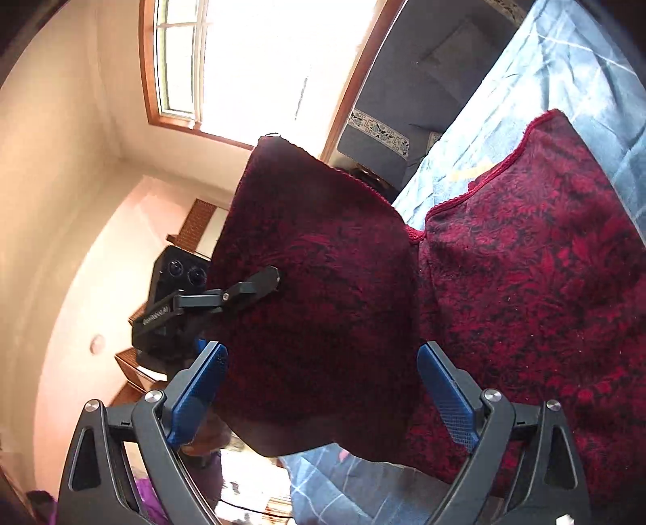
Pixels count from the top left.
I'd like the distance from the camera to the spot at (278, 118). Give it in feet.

Looks like 5 feet.

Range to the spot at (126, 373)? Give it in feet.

Its depth is about 5 feet.

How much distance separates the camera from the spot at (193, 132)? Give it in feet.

Its depth is about 6 feet.

